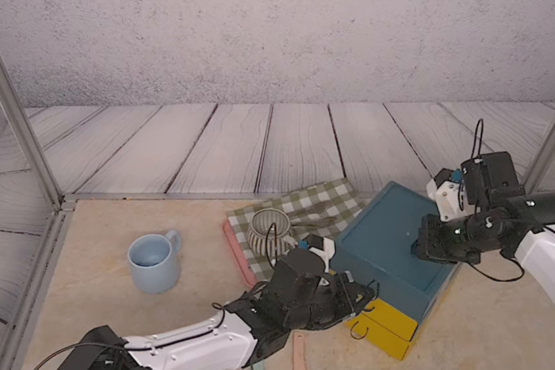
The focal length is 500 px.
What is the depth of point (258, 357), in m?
0.657
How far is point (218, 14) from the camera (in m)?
0.934
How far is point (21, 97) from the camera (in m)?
1.058
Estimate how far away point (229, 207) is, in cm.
121.7
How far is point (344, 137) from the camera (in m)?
1.150
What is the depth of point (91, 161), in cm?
119.7
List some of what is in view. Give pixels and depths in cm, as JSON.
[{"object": "teal drawer cabinet box", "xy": [385, 234], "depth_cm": 86.8}]
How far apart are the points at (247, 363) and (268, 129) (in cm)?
63.7
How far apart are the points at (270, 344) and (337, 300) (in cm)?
14.8
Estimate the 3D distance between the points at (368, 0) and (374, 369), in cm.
68.7
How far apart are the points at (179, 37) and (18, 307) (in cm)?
67.0
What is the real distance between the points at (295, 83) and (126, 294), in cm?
57.3
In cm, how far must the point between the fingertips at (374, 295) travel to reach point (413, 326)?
9.1
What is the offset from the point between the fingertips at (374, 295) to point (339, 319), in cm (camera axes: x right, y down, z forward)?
-6.9, 2.7, -7.2
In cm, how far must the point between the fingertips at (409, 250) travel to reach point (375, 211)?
10.4
